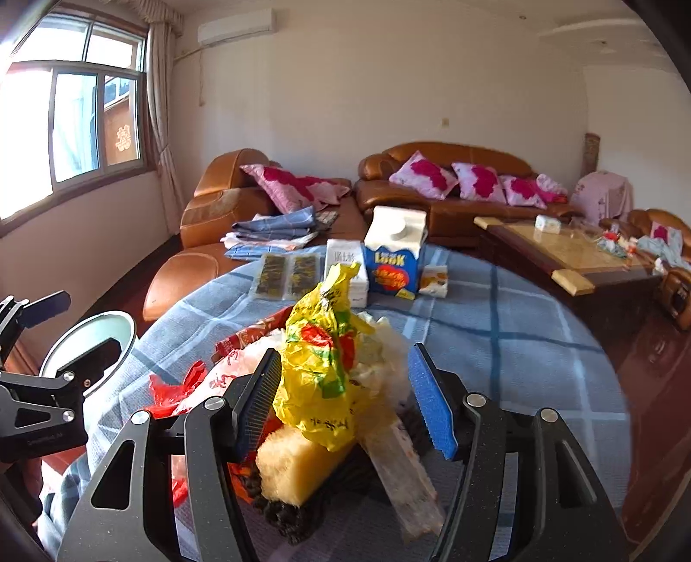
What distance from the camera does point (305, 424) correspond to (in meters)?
0.11

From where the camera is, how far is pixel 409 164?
208.9 cm

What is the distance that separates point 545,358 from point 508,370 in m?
0.05

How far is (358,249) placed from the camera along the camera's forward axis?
39.9cm

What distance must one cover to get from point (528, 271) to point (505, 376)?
0.95 meters

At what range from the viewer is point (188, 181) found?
93.14 inches

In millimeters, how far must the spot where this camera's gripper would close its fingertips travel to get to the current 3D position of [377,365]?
39

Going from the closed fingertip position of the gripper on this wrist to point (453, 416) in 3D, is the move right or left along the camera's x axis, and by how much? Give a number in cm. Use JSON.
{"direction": "right", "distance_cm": 3.2}

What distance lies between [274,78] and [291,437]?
113.58 inches

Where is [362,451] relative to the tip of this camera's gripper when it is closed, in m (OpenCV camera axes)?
(0.011, 0.059, 0.001)

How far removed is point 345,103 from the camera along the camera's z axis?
2191 millimetres

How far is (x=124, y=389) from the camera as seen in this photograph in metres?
0.19

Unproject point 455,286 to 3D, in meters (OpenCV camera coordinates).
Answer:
(0.162, 0.004, 0.358)

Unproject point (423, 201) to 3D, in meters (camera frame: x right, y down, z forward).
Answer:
(0.578, -0.587, 1.780)

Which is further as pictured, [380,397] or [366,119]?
[366,119]

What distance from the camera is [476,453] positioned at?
0.162 ft

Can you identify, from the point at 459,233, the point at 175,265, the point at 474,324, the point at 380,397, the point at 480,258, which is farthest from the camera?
the point at 459,233

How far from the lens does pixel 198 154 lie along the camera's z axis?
225.4 cm

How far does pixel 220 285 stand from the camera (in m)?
0.38

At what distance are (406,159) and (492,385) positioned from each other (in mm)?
2362

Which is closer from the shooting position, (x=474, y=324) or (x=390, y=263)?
(x=474, y=324)

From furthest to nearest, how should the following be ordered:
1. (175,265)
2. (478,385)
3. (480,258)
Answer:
(480,258) → (175,265) → (478,385)

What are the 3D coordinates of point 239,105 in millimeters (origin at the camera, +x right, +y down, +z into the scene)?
(-1021, -1778, 2089)

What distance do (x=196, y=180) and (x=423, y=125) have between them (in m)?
2.45

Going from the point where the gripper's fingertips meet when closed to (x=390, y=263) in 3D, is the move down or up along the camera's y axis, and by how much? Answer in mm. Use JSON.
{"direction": "up", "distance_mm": 63}

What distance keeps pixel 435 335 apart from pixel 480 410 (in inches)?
8.73
